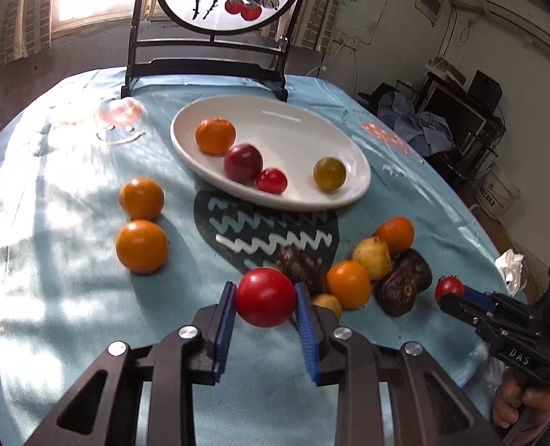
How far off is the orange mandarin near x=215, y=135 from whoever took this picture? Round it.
24 cm
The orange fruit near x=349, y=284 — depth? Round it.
17 cm
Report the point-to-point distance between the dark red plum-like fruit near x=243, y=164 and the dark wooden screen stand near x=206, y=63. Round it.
38 cm
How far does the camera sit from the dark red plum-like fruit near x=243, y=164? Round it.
22 cm
